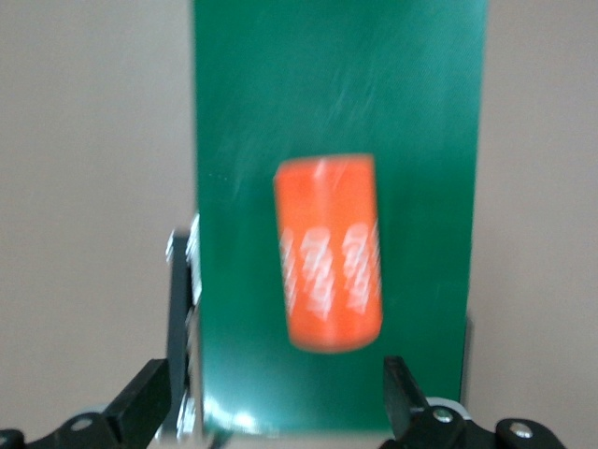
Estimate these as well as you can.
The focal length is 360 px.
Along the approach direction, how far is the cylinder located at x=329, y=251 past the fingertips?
0.8 cm.
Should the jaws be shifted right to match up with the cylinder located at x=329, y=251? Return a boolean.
true
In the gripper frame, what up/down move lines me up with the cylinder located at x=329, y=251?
Up: 5.1 cm.
